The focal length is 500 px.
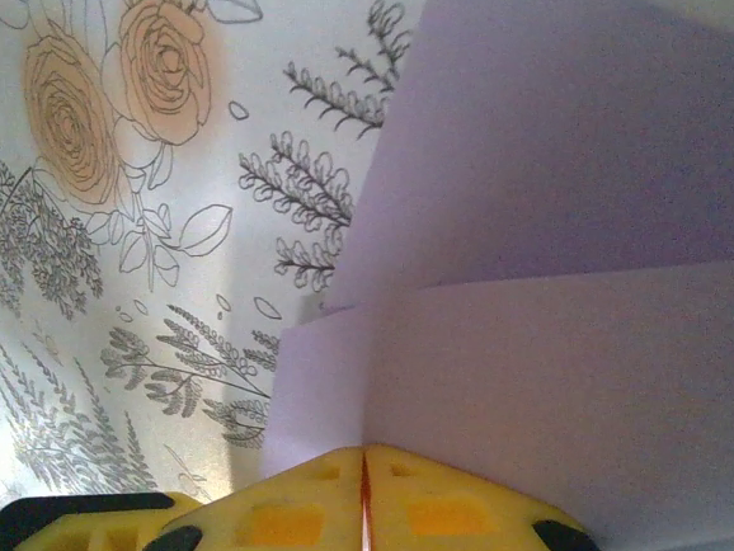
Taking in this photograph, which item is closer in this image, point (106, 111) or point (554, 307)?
point (554, 307)

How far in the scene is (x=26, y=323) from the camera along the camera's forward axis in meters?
0.18

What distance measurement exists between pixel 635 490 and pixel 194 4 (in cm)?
9.8

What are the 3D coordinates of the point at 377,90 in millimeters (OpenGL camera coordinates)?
(1, 25, -68)

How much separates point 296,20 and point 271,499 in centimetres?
6.9

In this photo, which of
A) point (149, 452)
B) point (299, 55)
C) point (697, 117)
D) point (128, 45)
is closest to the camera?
point (697, 117)

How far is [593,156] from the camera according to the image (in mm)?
56

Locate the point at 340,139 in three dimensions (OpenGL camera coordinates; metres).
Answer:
(-0.004, 0.020, -0.074)

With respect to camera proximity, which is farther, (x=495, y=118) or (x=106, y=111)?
(x=106, y=111)

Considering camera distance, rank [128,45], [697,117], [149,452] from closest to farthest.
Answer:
[697,117] → [128,45] → [149,452]

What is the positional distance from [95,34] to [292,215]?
0.193ft

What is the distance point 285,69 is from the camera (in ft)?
0.25

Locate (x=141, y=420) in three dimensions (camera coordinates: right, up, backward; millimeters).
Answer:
(-69, -44, -149)

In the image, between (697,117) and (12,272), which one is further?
(12,272)

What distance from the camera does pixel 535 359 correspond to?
6.6 cm

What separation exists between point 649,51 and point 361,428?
71mm

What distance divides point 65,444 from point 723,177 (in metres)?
0.24

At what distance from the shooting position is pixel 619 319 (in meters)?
0.06

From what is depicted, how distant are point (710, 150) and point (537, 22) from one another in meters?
0.02

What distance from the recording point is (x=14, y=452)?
10.07 inches

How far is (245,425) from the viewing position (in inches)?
4.58

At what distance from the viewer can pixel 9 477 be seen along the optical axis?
11.25 inches

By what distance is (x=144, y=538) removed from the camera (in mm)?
120
